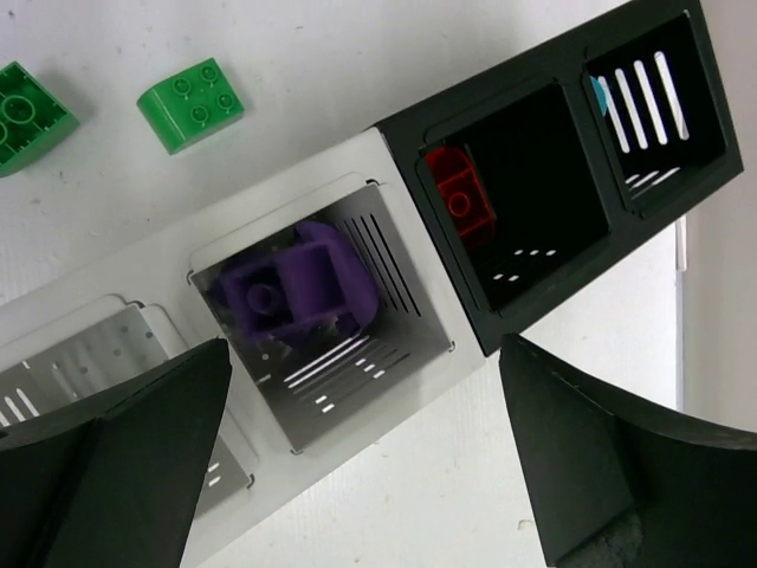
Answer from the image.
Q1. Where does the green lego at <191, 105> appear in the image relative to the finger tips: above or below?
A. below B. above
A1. B

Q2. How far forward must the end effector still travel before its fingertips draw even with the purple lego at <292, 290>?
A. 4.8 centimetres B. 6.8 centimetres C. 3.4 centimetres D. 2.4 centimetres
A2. A

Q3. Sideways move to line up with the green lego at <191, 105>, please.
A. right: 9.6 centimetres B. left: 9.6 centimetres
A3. B

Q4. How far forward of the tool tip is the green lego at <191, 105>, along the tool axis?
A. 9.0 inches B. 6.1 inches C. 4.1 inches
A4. B

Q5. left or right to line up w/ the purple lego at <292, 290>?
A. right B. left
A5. B

